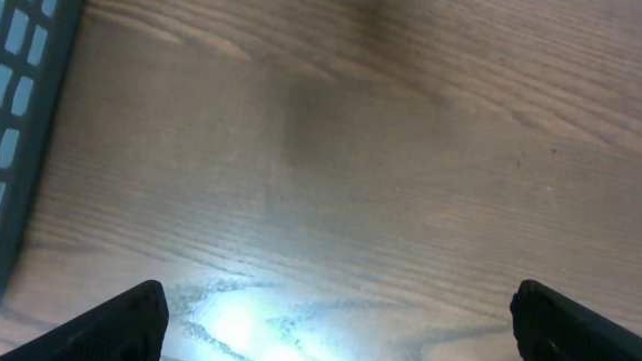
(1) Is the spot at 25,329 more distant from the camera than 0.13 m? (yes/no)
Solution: Yes.
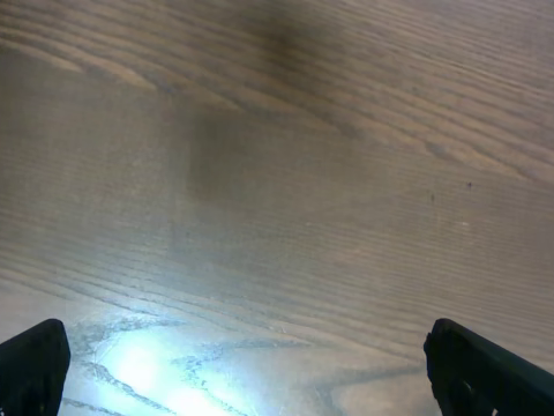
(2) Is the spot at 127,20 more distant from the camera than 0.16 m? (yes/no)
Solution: Yes.
